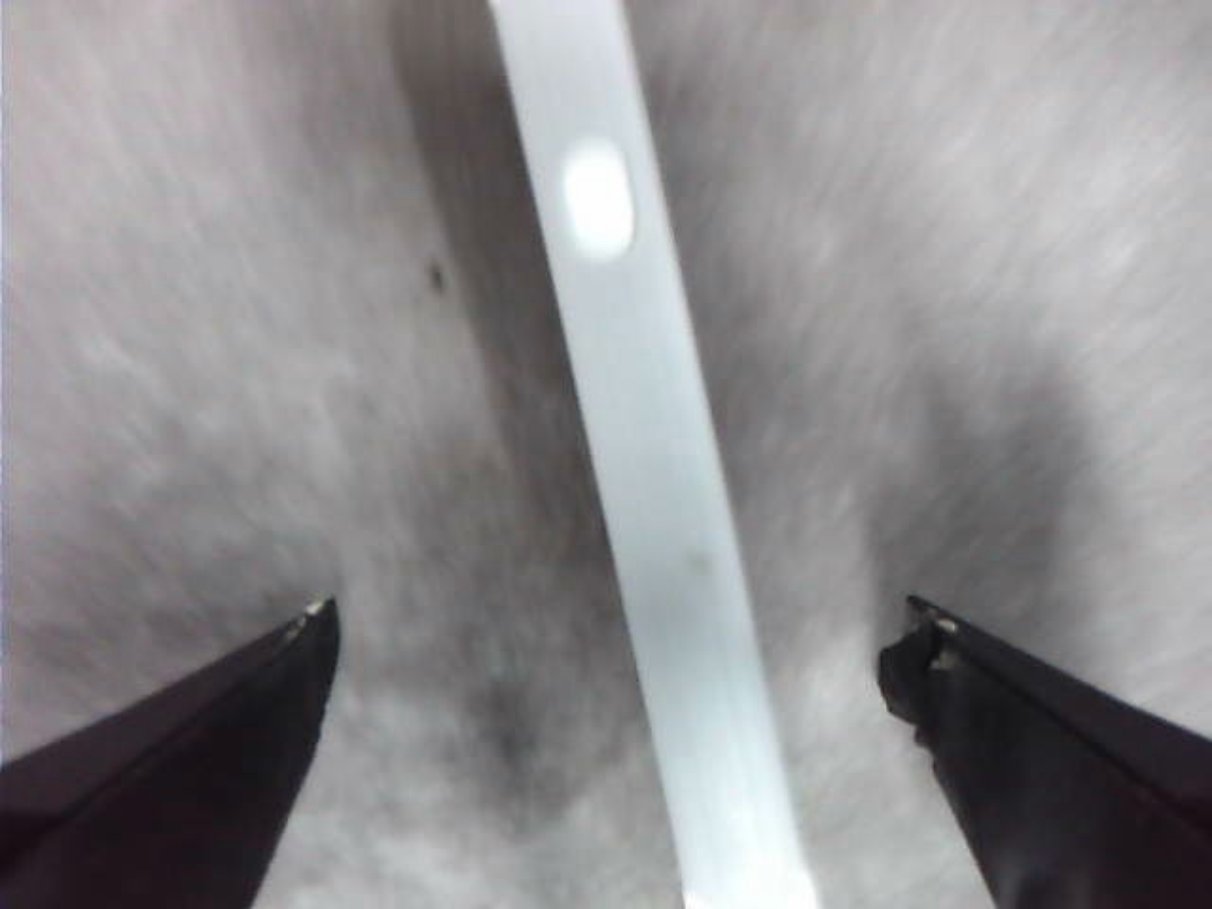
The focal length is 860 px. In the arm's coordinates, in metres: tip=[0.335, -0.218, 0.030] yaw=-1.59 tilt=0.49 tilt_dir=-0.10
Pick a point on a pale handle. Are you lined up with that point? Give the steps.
Pale handle: at (644, 476)
Going straight down, the gripper lands at: (623, 653)
Offset right in the image ≈ 0.002 m
Offset up in the image ≈ 0.027 m
Image right, in the arm's axes = (cos(yaw), sin(yaw)) = (cos(-1.59), sin(-1.59)) = (-0.019, -1.000)
Image up, in the arm's axes = (-sin(yaw), cos(yaw)) = (1.000, -0.019)
Move = offset right × image right + offset up × image up = 0.002 × (-0.019, -1.000) + 0.027 × (1.000, -0.019) = (0.027, -0.003) m
Goal = tip + move = (0.335, -0.218) + (0.027, -0.003) = (0.362, -0.221) m
Length of the move = √(0.027² + (-0.003)²) = 0.027 m
Lined up (within 0.02 m)? 0.027 ≥ 0.02, so no
